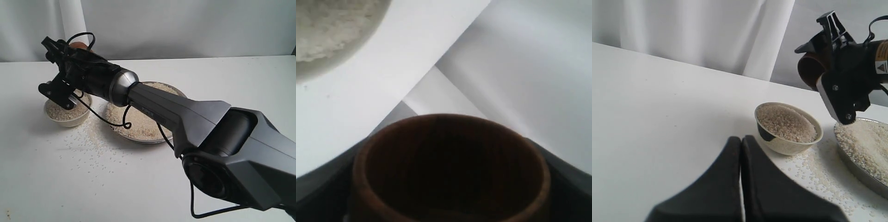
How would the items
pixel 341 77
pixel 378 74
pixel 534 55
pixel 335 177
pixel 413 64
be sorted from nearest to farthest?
pixel 335 177 < pixel 341 77 < pixel 378 74 < pixel 413 64 < pixel 534 55

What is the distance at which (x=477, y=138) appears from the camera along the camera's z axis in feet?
0.397

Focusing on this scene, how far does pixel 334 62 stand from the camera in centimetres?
14.3

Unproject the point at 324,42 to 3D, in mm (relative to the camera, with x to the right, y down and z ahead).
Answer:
(-72, -36, 139)

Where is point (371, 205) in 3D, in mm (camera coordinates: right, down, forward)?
(-21, 30, 66)

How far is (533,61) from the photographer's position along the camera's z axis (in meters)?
0.397

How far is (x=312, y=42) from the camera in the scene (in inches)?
5.27

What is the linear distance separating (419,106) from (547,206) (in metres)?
0.314

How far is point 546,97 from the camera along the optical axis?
37.5 centimetres

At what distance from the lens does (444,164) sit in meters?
0.125

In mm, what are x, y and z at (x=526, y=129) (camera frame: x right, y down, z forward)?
(132, 44, 364)

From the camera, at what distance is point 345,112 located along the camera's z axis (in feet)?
0.912

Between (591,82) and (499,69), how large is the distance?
0.146 meters

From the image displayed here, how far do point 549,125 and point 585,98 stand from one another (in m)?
0.074

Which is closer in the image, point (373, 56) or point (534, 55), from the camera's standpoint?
point (373, 56)

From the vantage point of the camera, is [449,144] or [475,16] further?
[475,16]

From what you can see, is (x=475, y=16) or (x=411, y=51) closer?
(x=411, y=51)

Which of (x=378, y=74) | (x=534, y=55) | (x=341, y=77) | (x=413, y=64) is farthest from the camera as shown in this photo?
(x=534, y=55)

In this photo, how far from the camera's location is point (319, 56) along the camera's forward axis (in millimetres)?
139

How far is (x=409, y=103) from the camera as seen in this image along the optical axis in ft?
1.267

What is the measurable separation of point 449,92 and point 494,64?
9.9cm

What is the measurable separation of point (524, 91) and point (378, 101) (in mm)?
237

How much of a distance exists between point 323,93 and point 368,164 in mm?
169
